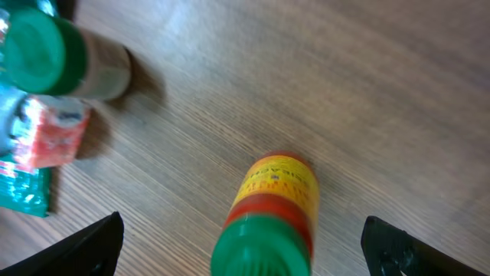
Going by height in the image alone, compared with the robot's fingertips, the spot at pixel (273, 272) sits lower.
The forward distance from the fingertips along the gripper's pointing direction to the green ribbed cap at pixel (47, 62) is 12.9 centimetres.
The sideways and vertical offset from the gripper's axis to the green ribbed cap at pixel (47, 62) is 15.6 centimetres to the left and 4.4 centimetres up.
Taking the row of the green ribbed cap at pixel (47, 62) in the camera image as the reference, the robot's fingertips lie below it.
